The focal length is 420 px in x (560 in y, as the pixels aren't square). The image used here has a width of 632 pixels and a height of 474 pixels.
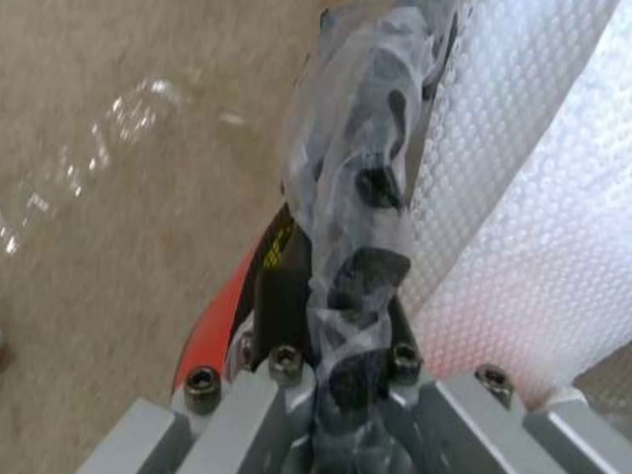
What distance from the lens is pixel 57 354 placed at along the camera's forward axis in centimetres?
35.2

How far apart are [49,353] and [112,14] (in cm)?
29.6

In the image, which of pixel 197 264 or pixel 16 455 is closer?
pixel 16 455

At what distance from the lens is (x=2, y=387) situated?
12.94 inches

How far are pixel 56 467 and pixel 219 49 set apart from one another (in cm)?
38.1

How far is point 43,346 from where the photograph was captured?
349mm

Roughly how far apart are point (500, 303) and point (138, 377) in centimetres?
33.1

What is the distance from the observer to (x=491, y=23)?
11.0 centimetres

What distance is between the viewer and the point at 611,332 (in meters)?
0.161

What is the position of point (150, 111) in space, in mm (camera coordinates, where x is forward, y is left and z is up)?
(453, 184, 104)

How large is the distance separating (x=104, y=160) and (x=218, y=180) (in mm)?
119

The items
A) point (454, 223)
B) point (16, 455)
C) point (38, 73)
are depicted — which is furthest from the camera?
point (38, 73)

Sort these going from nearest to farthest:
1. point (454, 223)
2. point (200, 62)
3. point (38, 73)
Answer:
point (454, 223) < point (38, 73) < point (200, 62)

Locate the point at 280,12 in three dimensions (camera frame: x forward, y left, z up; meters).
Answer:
(0.567, 0.049, 0.226)

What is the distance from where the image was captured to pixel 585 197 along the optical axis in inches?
5.20

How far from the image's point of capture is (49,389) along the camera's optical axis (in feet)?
1.120

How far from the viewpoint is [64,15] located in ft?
1.463

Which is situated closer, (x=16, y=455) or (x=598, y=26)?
(x=598, y=26)

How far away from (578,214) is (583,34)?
42 millimetres

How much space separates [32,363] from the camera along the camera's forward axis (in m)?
0.342

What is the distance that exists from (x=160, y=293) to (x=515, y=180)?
1.152 feet

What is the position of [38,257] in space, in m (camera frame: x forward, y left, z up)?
(0.367, 0.259, -0.014)

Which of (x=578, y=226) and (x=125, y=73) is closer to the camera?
(x=578, y=226)
